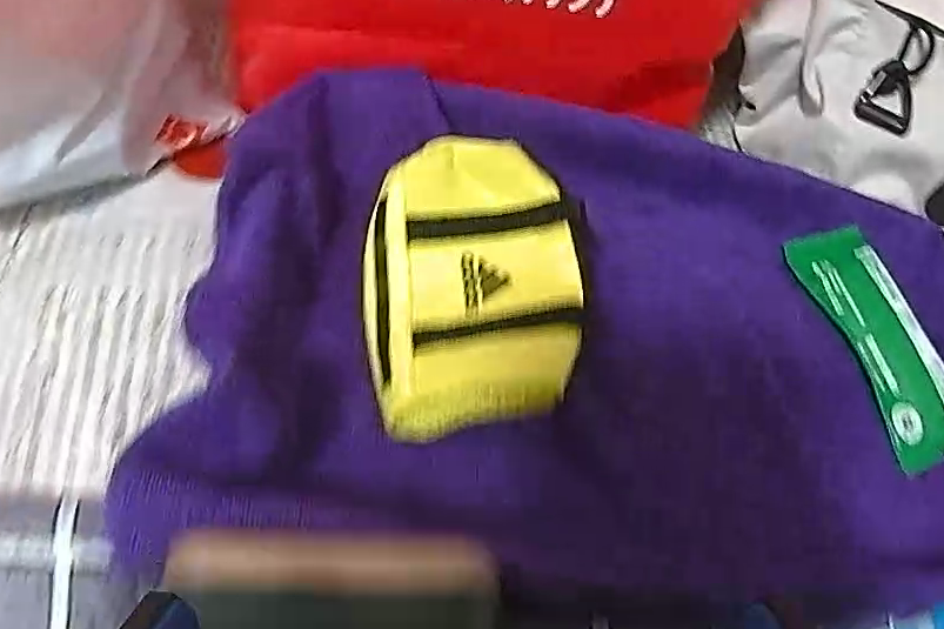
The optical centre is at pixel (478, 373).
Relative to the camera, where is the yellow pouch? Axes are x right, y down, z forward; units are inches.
(0.0, -2.0, 10.2)
